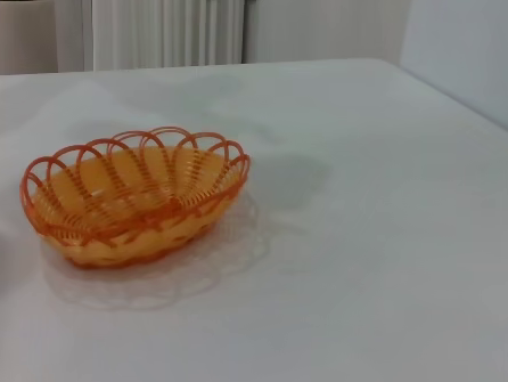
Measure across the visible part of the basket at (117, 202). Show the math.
Physical size ≈ 15.8 cm
Opposite edges: (32, 224), (248, 168)
Size in the image = √((248 − 32)² + (224 − 168)²) = 223 px
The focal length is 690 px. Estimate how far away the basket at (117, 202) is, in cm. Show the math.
Distance = focal length × physical size ÷ size in the image = 690 × 15.8 ÷ 223 = 48.9 cm
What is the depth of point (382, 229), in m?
0.497
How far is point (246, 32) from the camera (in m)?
2.123
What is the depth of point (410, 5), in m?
0.838
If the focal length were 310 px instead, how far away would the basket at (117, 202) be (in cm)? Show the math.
Distance = focal length × physical size ÷ size in the image = 310 × 15.8 ÷ 223 = 22.0 cm
